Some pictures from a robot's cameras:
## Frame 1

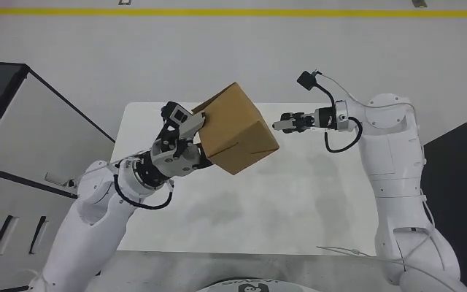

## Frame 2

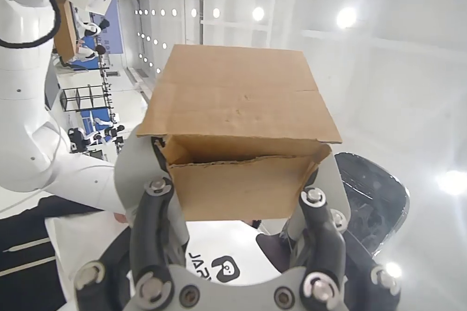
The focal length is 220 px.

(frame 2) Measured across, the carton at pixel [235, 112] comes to eighty-seven millimetres.
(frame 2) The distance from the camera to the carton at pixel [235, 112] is one hundred two millimetres.
